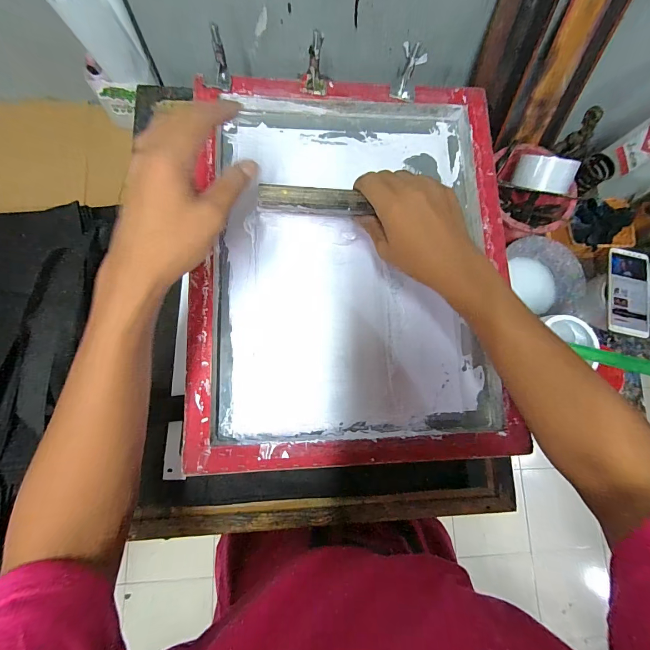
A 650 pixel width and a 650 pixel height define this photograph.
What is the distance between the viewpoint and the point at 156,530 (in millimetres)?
381

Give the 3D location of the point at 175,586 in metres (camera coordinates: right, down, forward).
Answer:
(-0.554, 0.973, 1.230)

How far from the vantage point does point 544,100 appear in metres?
0.547

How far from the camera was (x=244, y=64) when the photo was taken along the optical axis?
55.9 cm

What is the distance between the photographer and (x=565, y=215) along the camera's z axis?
52.8cm

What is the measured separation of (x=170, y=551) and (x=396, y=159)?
1.513 meters

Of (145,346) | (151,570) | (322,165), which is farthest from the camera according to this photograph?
(151,570)

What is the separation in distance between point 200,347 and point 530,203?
0.566 metres

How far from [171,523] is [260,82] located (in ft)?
1.859

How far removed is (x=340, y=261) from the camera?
44.6 cm

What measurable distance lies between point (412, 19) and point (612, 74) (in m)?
0.447

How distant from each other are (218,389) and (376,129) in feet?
1.403

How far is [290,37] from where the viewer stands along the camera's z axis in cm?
51.8

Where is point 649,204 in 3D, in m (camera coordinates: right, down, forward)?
(0.604, -0.225, 0.618)

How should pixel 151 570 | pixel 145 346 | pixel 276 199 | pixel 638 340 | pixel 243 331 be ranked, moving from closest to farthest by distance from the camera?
pixel 145 346 < pixel 276 199 < pixel 243 331 < pixel 638 340 < pixel 151 570

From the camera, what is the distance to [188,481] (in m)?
0.395

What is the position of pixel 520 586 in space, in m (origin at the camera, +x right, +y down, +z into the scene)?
(0.773, 1.035, 1.312)

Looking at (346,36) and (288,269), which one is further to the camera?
(346,36)

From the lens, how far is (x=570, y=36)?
0.486 metres

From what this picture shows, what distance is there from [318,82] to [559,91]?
406 millimetres

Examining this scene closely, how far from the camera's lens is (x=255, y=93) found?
44.2 centimetres

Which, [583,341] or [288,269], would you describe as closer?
[288,269]

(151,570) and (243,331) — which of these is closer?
(243,331)
